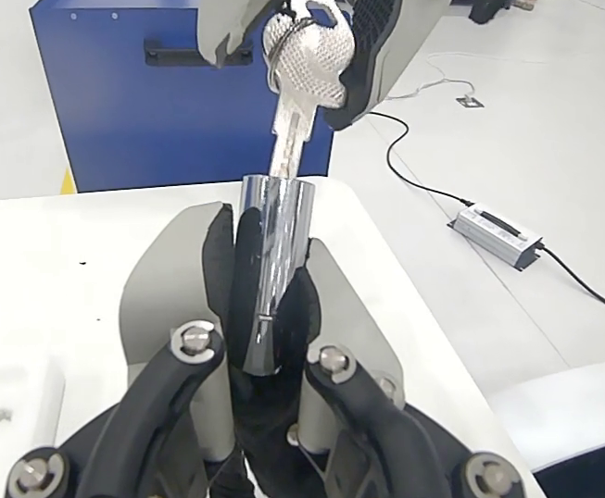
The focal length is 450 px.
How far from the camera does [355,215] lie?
1.978 ft

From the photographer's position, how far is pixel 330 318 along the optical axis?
98 mm

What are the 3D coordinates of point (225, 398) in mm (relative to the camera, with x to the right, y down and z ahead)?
(-16, 31, 91)

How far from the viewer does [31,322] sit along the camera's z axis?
1.373 ft

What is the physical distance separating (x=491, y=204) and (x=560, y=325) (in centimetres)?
60.9

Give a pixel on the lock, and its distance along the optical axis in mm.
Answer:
[277,290], 107 mm

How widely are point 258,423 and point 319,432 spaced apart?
0.028m

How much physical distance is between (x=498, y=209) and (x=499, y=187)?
173 millimetres

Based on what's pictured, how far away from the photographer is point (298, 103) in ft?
0.371

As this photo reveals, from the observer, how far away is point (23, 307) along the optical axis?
431 mm

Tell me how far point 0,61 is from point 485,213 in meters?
2.698

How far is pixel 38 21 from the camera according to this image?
50.5 centimetres

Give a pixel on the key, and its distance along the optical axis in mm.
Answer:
(307, 57), 106 mm

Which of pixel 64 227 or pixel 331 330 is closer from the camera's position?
pixel 331 330

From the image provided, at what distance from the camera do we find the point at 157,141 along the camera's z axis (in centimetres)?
63.1

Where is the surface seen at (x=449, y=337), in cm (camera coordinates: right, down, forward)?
(40.4, 24.3, 125.0)

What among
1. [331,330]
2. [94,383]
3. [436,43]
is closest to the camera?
[331,330]

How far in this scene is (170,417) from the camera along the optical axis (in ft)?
0.255

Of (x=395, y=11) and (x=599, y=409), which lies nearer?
(x=395, y=11)
